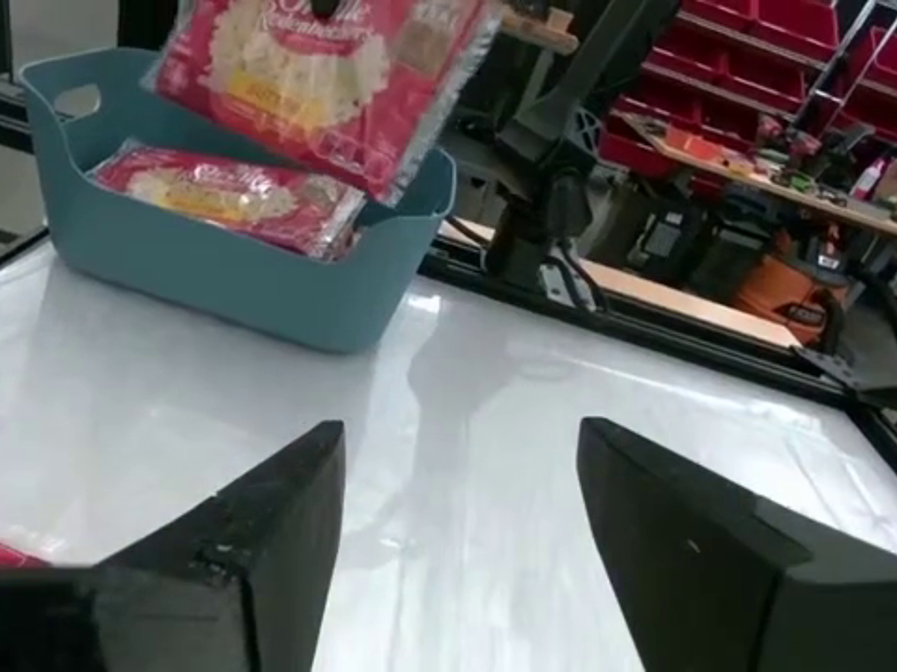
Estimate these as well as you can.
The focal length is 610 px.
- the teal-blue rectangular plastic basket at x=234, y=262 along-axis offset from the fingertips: 0.262 meters.
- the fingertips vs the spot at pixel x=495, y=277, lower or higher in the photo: Lower.
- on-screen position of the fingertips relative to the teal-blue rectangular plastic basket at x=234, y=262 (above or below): Below.
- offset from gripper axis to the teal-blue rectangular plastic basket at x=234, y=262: 0.112 meters left, 0.029 meters down.
